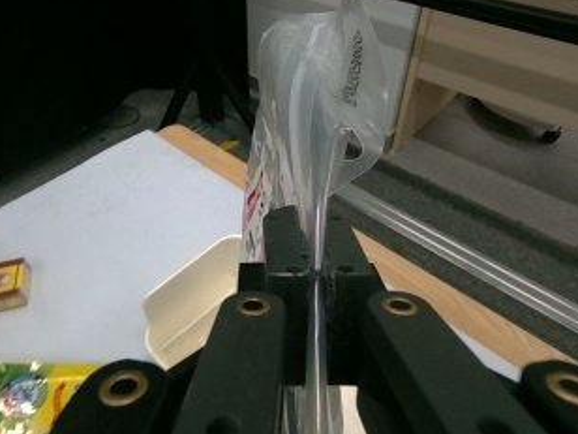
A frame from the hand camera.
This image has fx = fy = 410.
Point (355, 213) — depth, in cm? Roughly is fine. 143 centimetres
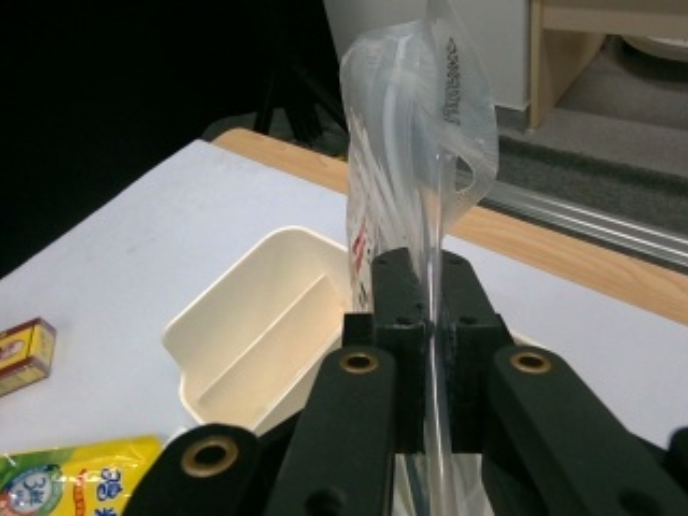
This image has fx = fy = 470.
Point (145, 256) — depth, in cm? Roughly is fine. 53 centimetres
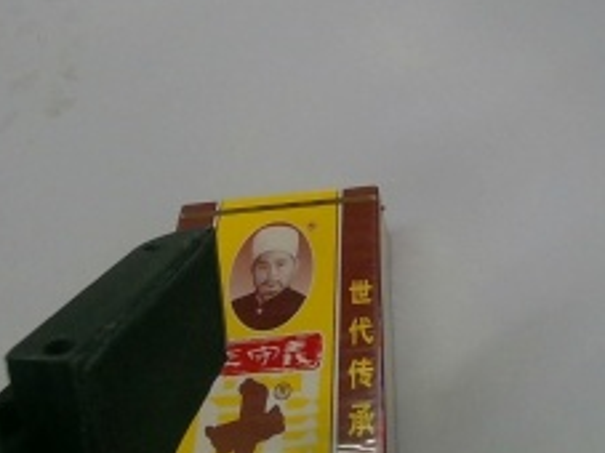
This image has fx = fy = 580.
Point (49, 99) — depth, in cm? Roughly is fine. 27 centimetres
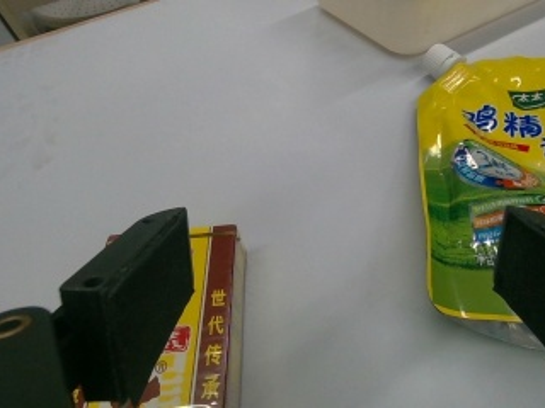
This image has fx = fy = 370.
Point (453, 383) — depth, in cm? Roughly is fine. 13 centimetres
